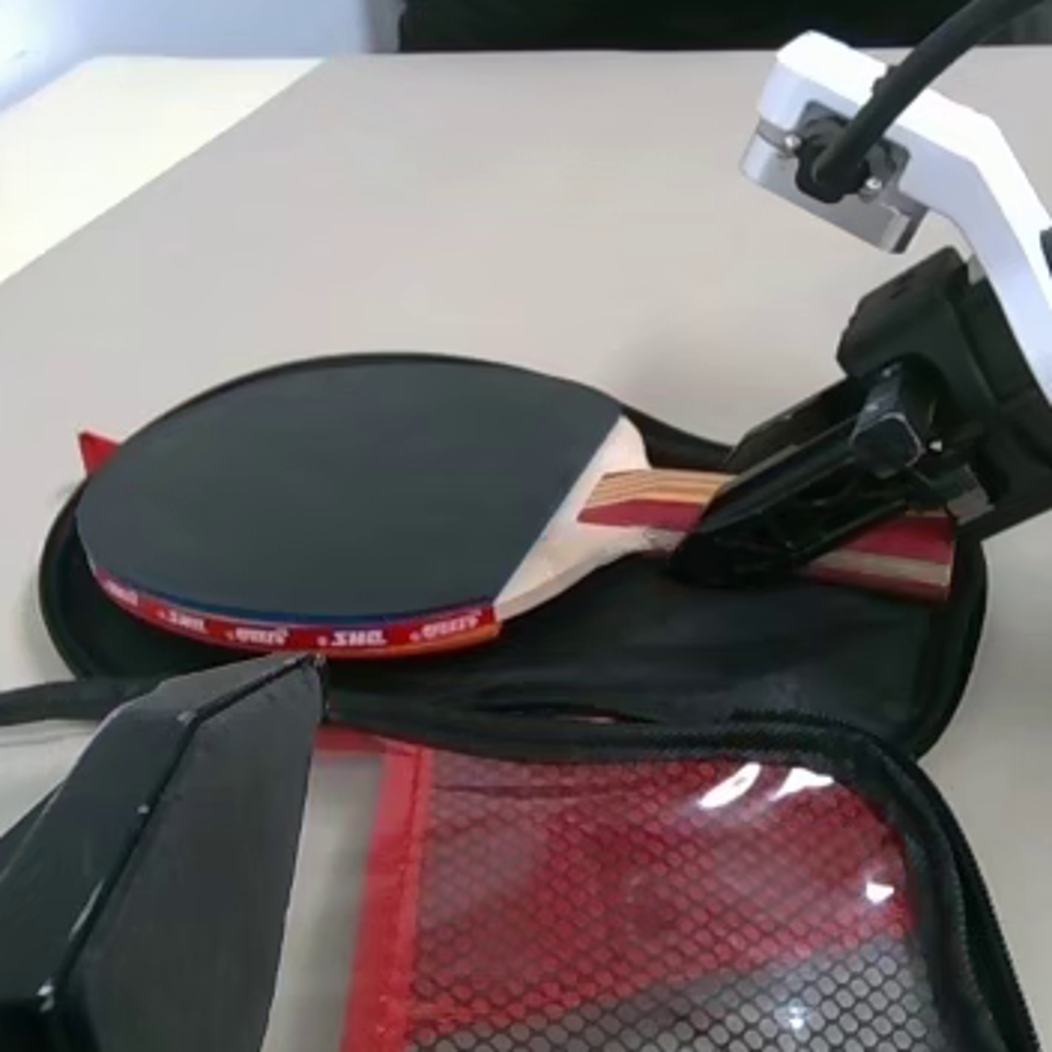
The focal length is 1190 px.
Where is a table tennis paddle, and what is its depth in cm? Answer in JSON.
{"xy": [461, 485], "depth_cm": 34.7}
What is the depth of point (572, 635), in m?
0.316
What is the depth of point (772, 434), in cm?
31.7
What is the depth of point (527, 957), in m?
0.222
